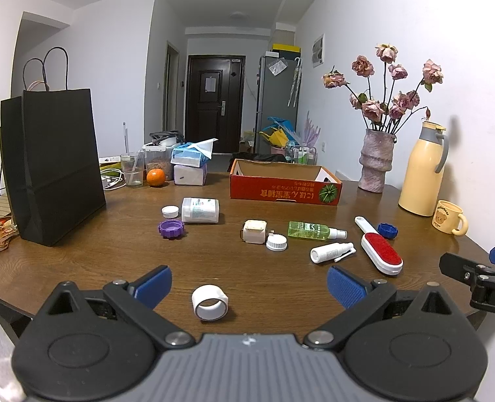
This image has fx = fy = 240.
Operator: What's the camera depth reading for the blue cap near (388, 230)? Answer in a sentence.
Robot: The blue cap near (388, 230) sits about 53.6 centimetres away.
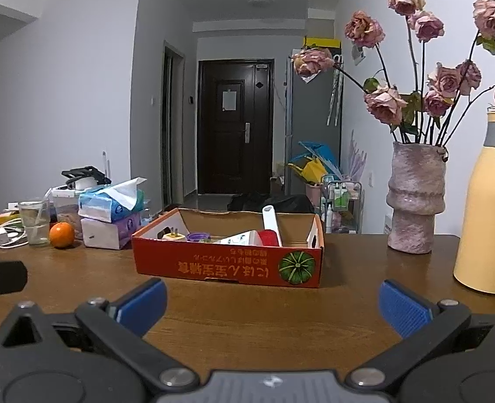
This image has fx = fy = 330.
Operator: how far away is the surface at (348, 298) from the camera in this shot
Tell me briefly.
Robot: About 47.1 centimetres.
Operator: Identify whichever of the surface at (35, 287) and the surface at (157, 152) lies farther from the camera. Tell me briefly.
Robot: The surface at (157, 152).
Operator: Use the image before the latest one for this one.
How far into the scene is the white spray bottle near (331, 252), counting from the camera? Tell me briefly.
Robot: About 42.3 centimetres from the camera.
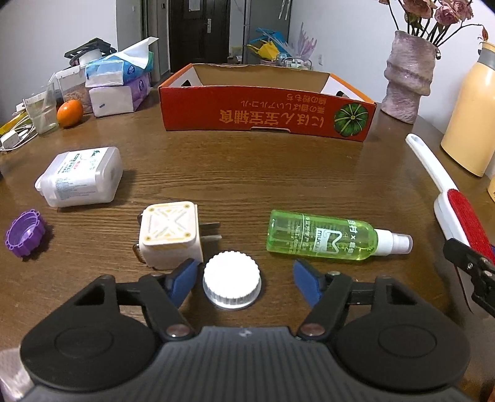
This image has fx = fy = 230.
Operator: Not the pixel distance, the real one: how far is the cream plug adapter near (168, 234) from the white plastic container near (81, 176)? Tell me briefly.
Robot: Estimated: 12.3 centimetres.
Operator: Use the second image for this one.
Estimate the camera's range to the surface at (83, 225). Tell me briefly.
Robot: About 66.8 centimetres.
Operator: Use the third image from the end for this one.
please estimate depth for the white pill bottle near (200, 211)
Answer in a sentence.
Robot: I'd estimate 52.7 centimetres.
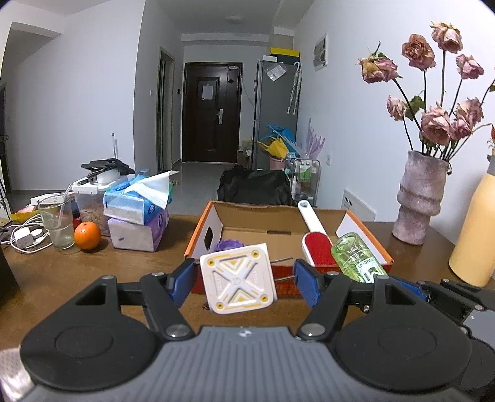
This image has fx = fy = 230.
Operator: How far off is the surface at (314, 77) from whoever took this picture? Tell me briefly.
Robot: About 210.2 centimetres.
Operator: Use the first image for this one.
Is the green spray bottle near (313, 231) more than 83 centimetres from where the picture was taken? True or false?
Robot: false
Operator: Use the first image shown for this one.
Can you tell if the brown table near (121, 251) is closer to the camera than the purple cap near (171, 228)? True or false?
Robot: true
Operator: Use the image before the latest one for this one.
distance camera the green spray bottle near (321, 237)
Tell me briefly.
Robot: Maybe 15.9 centimetres.
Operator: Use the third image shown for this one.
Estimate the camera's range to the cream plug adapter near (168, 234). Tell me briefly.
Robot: Depth: 14.5 centimetres.
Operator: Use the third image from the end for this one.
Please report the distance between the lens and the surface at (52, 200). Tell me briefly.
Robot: 71.3 centimetres from the camera.
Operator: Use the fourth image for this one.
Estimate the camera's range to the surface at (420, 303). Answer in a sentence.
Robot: It's 6.1 centimetres away.
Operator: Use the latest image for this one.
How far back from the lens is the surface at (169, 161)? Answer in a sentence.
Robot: The camera is 378.0 centimetres from the surface at (169, 161).
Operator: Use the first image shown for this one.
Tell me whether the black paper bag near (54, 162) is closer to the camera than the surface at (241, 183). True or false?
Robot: true
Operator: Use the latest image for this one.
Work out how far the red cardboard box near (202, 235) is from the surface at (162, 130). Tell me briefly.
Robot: 363.4 centimetres
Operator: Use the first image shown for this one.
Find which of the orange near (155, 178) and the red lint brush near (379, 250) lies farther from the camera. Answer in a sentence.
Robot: That would be the orange.
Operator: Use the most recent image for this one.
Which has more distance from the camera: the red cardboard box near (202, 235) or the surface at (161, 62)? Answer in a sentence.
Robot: The farther one is the surface at (161, 62).
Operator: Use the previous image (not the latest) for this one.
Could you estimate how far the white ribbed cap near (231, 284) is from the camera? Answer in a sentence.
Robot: It's roughly 14.1 centimetres from the lens.
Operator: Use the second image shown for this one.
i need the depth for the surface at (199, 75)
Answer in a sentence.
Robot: I'd say 477.3 centimetres.
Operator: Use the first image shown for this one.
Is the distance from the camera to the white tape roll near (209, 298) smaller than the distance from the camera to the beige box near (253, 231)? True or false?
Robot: true
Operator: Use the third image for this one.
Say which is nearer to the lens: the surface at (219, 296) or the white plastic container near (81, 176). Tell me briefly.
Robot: The surface at (219, 296), it seems.
